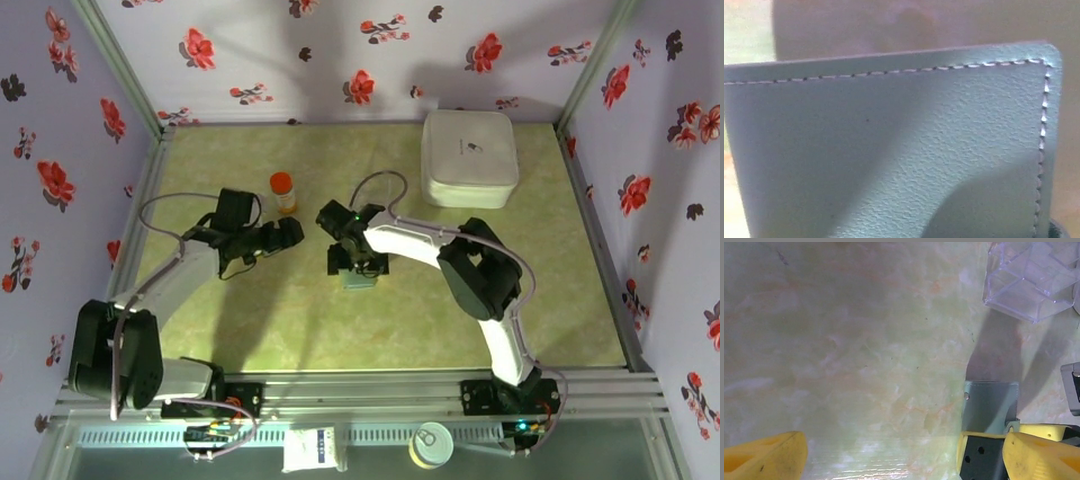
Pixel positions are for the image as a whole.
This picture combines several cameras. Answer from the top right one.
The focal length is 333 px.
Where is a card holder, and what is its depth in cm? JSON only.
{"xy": [888, 183], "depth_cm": 7.0}
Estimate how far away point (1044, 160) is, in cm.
6.9
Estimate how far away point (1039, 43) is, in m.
0.062
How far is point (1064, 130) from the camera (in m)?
0.088
